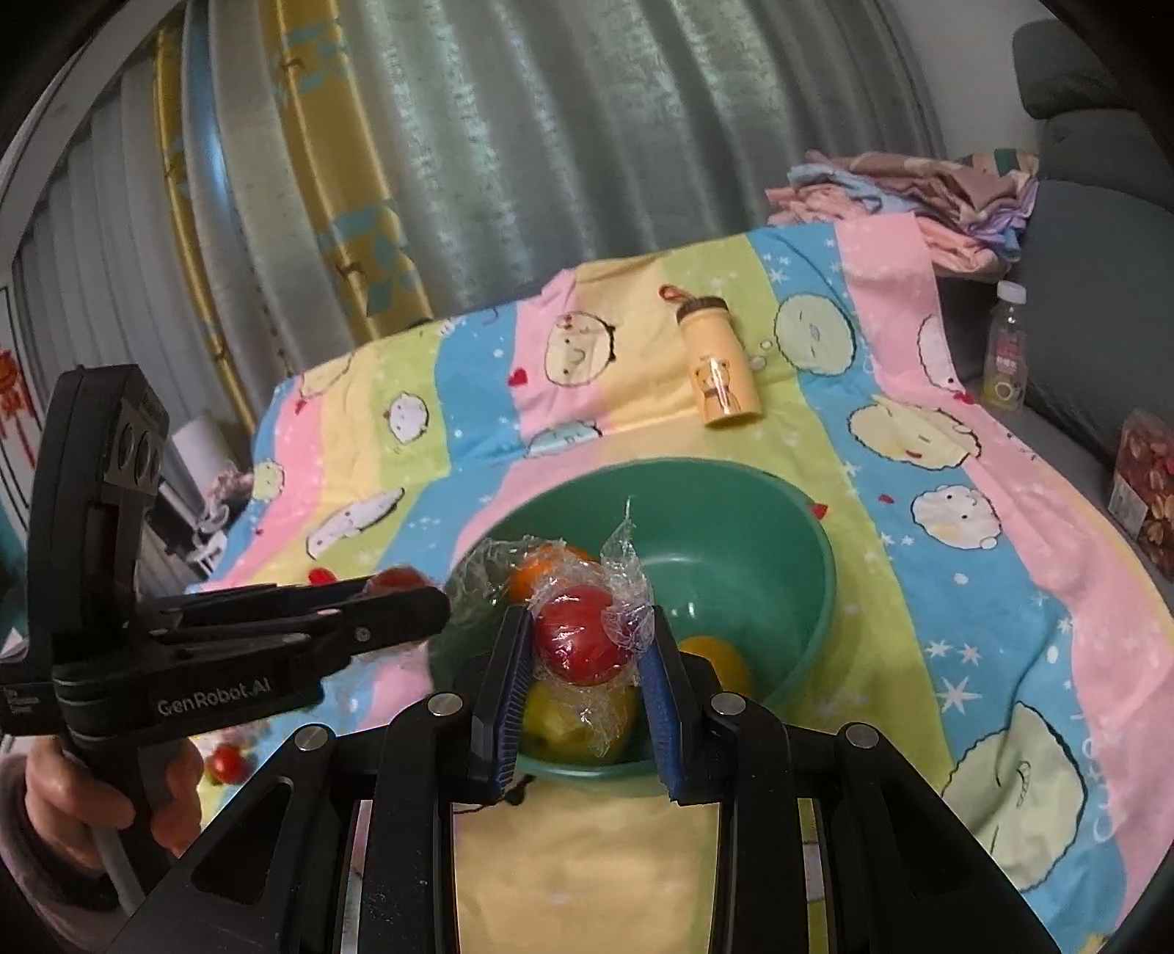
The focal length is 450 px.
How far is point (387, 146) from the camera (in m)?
0.758
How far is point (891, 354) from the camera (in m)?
0.460
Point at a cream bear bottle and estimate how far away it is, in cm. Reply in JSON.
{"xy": [719, 372], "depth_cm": 44.9}
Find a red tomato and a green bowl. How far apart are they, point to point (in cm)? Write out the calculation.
Red tomato: at (572, 641), depth ≈ 11.5 cm
Green bowl: at (735, 555), depth ≈ 27.7 cm
Offset in the image plane ≈ 10.0 cm
Depth offset = 27.7 − 11.5 = 16.2 cm
Distance = √(offset in the image plane² + depth offset²) = √(10.0² + 16.2²) = 19.0 cm
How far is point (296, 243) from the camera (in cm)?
88.7
